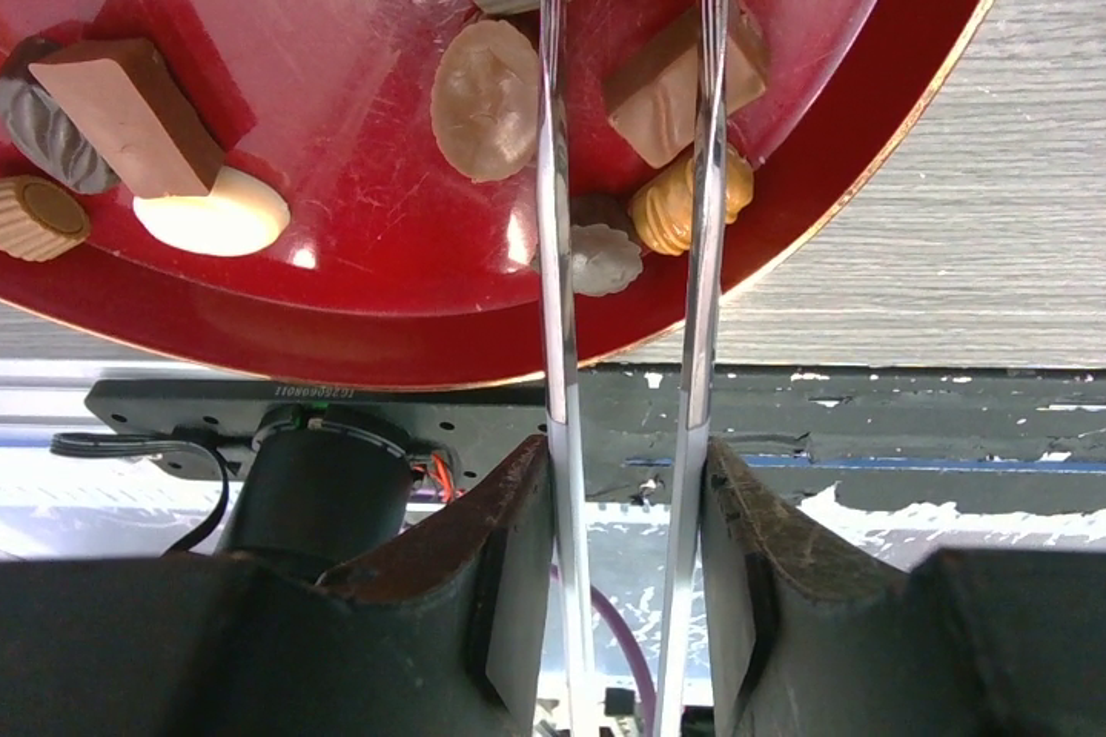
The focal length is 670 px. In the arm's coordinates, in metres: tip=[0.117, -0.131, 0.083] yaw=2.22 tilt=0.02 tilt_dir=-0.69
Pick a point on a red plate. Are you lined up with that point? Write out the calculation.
Red plate: pixel (387, 300)
Spot straight below the gripper: (629, 284)
Gap right in the picture ≈ -0.082 m
Gap up in the picture ≈ -0.028 m
Picture right, in the arm's axes = (cos(yaw), sin(yaw)) = (cos(2.22), sin(2.22)) = (-0.605, 0.797)
Picture up, in the arm's axes = (-sin(yaw), cos(yaw)) = (-0.797, -0.605)
Move = gap right * picture right + gap up * picture up = -0.082 * (-0.605, 0.797) + (-0.028) * (-0.797, -0.605) = (0.072, -0.048) m
Target = tip + move = (0.117, -0.131) + (0.072, -0.048) = (0.189, -0.179) m
Distance to move = sqrt(0.072^2 + (-0.048)^2) = 0.087 m
Lined up (within 0.02 m)? 0.087 >= 0.02, so no
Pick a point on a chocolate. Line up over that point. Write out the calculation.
Chocolate: pixel (106, 80)
Spot straight below the gripper: (629, 284)
Gap right in the picture ≈ -0.114 m
Gap up in the picture ≈ 0.056 m
Picture right, in the arm's axes = (cos(yaw), sin(yaw)) = (cos(2.22), sin(2.22)) = (-0.605, 0.797)
Picture up, in the arm's axes = (-sin(yaw), cos(yaw)) = (-0.797, -0.605)
Move = gap right * picture right + gap up * picture up = -0.114 * (-0.605, 0.797) + 0.056 * (-0.797, -0.605) = (0.024, -0.125) m
Target = tip + move = (0.117, -0.131) + (0.024, -0.125) = (0.141, -0.256) m
Distance to move = sqrt(0.024^2 + (-0.125)^2) = 0.127 m
Lined up before the move (within 0.02 m)? 0.127 >= 0.02, so no
